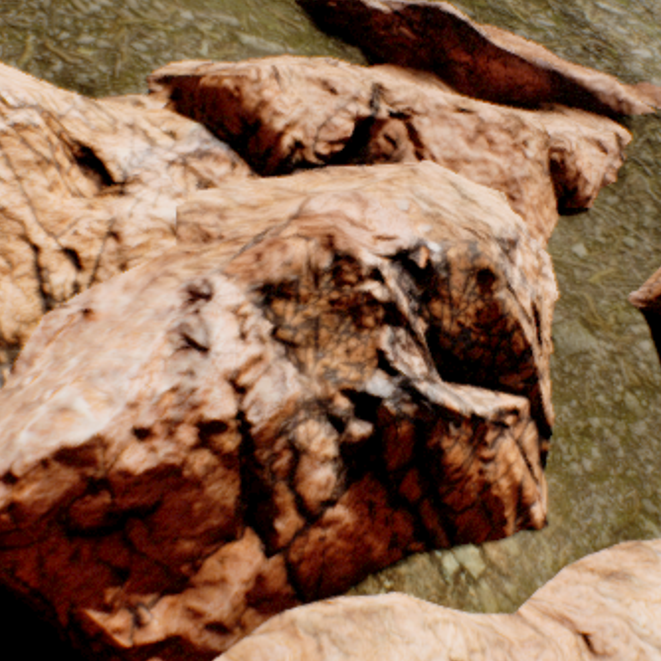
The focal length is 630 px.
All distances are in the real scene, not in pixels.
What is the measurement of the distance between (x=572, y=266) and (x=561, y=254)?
0.71 metres

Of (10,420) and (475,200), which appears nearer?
(10,420)

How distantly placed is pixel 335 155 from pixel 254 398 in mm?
11990

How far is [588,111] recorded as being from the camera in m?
30.7

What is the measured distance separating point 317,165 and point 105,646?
15.6m

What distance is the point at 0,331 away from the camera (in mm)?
16137

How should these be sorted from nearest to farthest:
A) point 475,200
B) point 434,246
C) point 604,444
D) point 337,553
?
1. point 337,553
2. point 434,246
3. point 475,200
4. point 604,444

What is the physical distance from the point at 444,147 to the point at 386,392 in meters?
13.4

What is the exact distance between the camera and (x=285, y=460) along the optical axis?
46.9 ft

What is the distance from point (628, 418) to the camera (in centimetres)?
2162

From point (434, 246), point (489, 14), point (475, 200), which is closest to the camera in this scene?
point (434, 246)

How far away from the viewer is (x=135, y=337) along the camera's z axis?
15097 mm

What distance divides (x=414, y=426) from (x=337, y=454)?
1889 mm

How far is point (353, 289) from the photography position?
1548 cm

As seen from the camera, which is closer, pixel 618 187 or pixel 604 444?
pixel 604 444

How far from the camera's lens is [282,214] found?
18.6 meters

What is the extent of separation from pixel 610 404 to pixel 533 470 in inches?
200

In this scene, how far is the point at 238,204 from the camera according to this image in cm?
2015

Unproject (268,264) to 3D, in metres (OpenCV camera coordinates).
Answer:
(-1.52, -1.75, 16.19)

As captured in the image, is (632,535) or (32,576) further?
(632,535)

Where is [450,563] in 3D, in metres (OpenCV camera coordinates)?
(3.08, 5.74, 16.53)

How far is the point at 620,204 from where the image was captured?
27935 millimetres

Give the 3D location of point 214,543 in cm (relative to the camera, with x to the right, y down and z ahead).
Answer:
(-234, 436, 1431)
